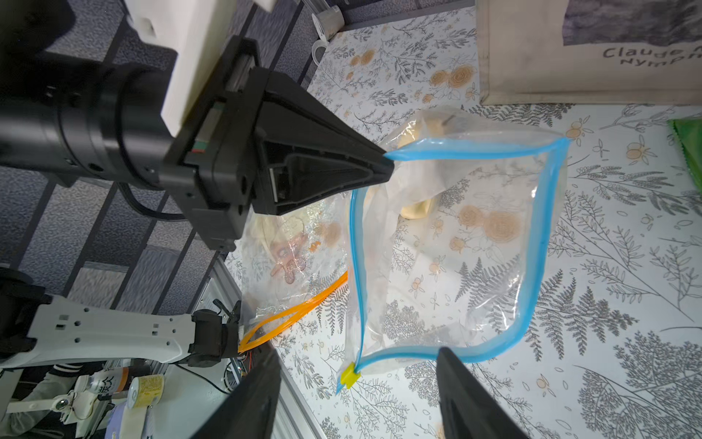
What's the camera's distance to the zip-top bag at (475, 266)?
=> around 0.315 meters
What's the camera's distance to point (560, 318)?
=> around 0.253 meters
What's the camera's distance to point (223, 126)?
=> around 0.108 meters
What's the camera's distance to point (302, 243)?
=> around 0.530 meters
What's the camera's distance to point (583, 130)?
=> around 0.287 meters
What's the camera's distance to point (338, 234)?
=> around 0.473 meters
